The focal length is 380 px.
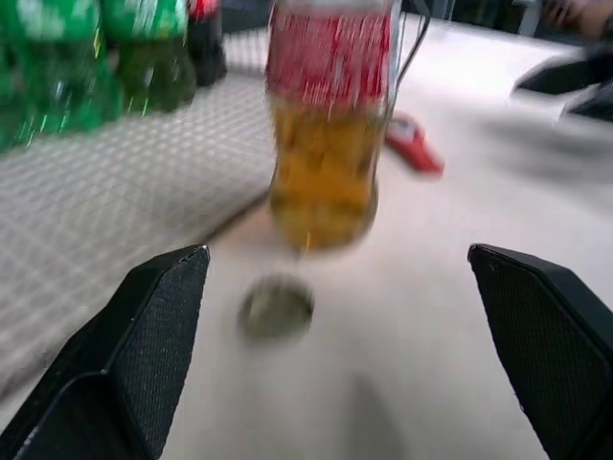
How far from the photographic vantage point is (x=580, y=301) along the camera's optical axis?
0.216 feet

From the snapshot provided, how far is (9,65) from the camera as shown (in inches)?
9.40

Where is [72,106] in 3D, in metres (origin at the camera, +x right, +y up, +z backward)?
(-0.174, 0.090, -0.275)

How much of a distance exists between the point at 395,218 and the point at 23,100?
261 millimetres

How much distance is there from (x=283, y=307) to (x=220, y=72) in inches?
11.50

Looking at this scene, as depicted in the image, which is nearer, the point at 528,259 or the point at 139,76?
the point at 528,259

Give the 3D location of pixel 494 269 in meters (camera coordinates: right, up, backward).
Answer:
(0.045, -0.010, -0.090)

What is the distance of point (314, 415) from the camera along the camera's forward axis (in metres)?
0.13

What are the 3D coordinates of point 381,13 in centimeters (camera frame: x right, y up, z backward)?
(2.6, 7.8, -13.7)

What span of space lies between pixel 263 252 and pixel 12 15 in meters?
0.21

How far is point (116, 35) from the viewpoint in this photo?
26.5cm

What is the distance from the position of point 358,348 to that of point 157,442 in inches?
3.64

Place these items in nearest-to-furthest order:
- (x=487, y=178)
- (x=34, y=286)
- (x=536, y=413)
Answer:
(x=536, y=413) → (x=34, y=286) → (x=487, y=178)

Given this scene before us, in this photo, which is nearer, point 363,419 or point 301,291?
point 363,419

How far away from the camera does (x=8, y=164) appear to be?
9.84 inches

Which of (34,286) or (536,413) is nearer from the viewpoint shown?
(536,413)

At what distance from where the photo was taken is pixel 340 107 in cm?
15.2

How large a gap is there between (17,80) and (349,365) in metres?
0.28

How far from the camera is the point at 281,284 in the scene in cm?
17.3

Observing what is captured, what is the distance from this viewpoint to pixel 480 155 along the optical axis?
10.57 inches

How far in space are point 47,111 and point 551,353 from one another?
12.74 inches

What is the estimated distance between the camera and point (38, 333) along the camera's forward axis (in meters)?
0.14

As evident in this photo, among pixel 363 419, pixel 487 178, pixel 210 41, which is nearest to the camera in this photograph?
pixel 363 419
